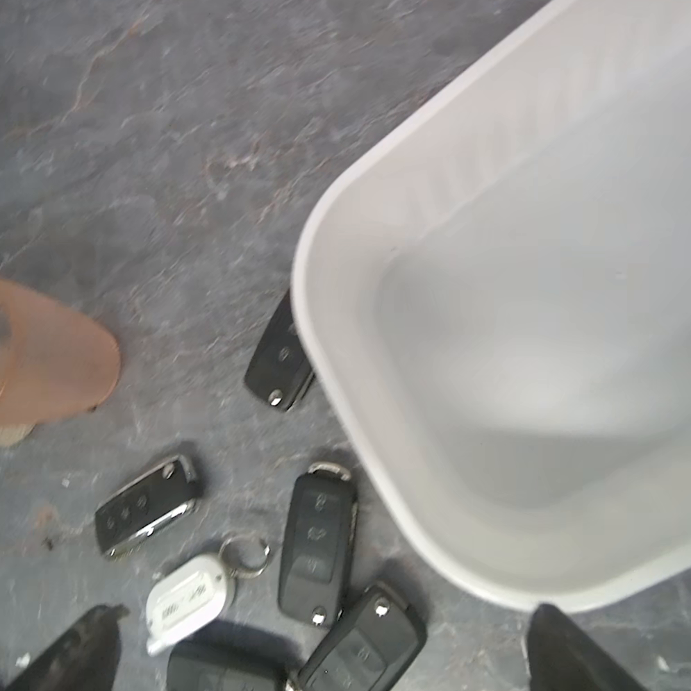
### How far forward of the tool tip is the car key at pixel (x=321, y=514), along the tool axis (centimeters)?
It's 10.3 cm.

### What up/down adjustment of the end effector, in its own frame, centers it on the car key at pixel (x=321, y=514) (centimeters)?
It's 7.7 cm down in the gripper's frame.

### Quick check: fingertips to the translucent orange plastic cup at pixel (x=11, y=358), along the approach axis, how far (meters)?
Roughly 0.129 m.

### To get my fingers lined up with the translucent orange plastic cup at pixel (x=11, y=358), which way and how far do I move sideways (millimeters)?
147 mm to the left or so.

